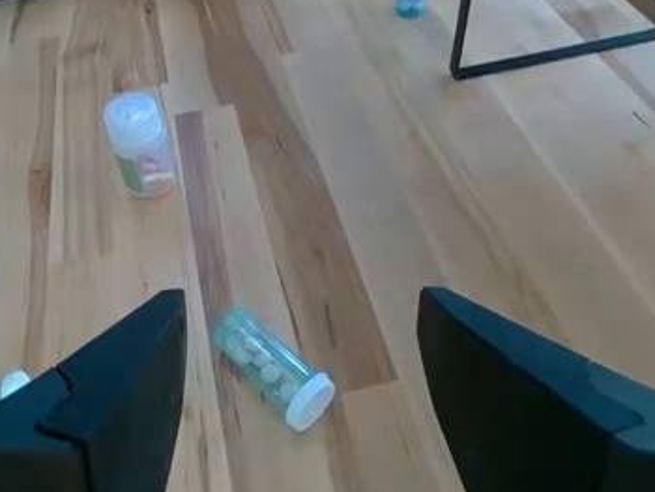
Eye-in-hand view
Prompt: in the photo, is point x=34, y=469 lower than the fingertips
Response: yes

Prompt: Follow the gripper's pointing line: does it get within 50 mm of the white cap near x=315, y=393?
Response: no

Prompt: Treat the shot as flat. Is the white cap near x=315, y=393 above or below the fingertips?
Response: below

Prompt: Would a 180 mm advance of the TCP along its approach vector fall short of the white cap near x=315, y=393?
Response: no

